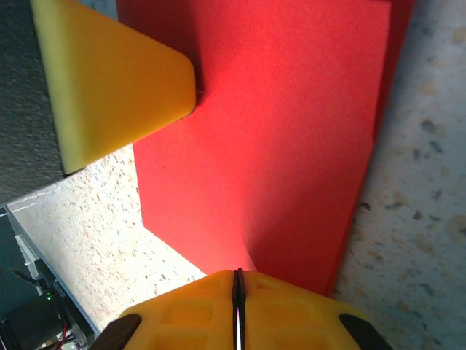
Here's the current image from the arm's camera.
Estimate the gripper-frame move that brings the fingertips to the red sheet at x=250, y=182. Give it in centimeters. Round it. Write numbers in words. right zero centimetres / up four centimetres / forward zero centimetres
